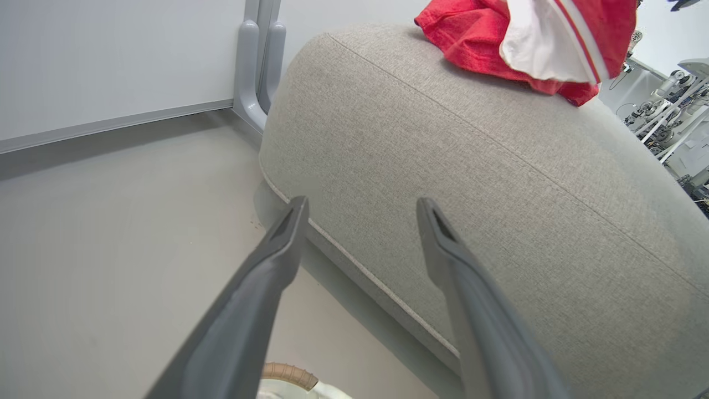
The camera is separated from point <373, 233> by 31.1 centimeters.
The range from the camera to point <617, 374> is 22.3 centimeters.
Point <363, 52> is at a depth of 28.4 centimeters.
